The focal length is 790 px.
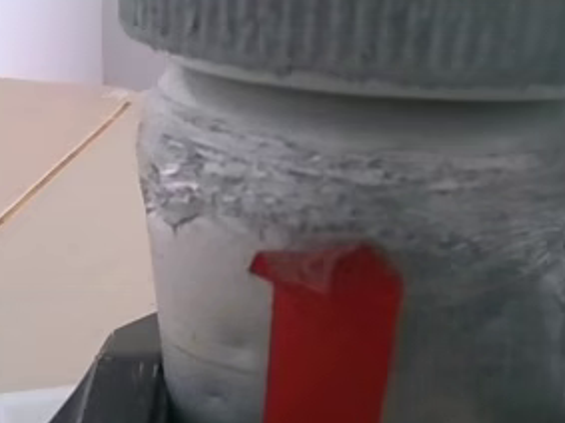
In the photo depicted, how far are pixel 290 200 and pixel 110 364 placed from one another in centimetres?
2.8

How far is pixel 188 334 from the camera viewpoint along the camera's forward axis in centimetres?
6.7

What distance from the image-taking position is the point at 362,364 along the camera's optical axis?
0.060 meters

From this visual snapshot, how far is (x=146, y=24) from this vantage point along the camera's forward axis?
6.3 cm

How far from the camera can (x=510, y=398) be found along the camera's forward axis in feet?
0.209

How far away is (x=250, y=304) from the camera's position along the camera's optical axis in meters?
0.062

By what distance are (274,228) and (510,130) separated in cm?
1.9

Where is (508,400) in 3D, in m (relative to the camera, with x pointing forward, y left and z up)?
(0.064, -0.019, -0.016)

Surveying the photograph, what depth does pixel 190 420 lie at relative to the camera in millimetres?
70

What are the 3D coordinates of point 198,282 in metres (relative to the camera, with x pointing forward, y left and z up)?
(0.064, 0.007, -0.006)

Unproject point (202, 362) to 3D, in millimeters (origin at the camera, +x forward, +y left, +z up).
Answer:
(66, 7, -13)

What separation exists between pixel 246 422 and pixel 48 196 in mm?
481

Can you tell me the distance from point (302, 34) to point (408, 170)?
0.012 meters

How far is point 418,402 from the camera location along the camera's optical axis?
0.201 ft

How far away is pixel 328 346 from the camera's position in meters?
0.059

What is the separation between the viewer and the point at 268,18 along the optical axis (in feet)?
0.188
